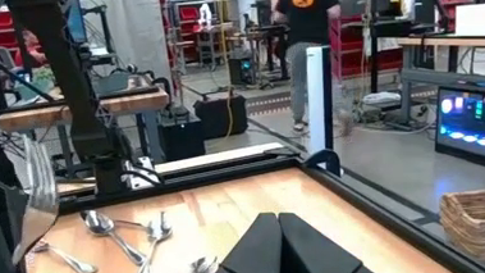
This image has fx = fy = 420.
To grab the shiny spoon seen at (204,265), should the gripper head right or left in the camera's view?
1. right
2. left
2.
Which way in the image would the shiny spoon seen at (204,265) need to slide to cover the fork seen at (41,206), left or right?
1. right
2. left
2.
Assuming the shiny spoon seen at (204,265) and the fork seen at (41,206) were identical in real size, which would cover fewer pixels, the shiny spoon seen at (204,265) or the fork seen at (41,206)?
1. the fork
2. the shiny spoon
2.
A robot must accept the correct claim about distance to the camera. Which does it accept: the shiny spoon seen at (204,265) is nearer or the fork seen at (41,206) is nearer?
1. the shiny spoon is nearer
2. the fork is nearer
2.
